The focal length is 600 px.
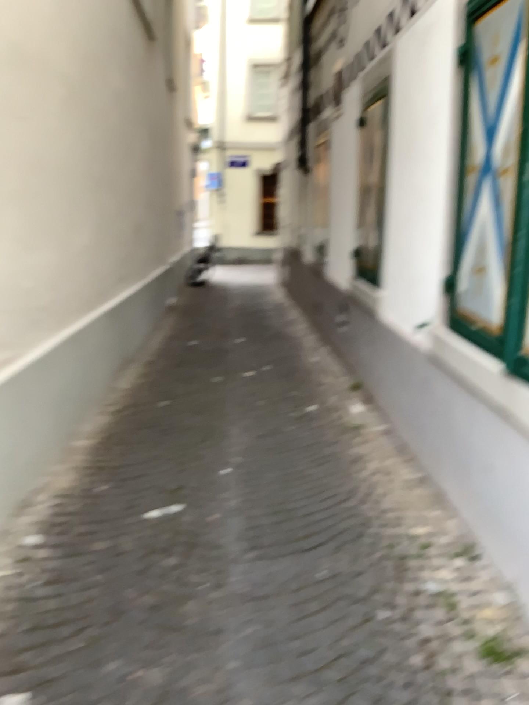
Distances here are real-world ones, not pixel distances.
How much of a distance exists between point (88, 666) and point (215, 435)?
7.18 feet

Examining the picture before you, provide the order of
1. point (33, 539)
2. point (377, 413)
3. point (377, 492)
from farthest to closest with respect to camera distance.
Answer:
point (377, 413), point (377, 492), point (33, 539)

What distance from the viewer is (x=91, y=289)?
4.32 meters

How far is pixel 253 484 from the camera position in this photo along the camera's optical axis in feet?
10.9

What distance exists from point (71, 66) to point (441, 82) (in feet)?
7.35

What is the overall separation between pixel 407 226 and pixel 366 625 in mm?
2354

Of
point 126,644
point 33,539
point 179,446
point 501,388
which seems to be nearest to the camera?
point 126,644

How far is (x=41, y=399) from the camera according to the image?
322cm

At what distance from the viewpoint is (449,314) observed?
2879 millimetres

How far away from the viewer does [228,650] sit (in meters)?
2.06

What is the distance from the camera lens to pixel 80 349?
13.0ft

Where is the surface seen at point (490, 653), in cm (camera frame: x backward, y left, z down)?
(-199, -75, 101)

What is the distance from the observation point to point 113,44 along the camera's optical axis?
15.6 feet

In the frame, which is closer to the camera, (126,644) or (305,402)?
(126,644)

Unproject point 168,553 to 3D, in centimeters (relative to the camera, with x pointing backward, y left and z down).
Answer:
(-262, 43, 89)

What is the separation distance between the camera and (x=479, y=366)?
250 centimetres

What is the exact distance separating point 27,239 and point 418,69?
2357 millimetres

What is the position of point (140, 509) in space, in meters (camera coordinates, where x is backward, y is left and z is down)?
(-2.99, 0.63, 0.80)

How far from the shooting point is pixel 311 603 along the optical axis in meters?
2.31

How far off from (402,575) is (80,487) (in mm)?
1717

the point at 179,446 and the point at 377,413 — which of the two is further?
the point at 377,413

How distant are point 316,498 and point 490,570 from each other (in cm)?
100
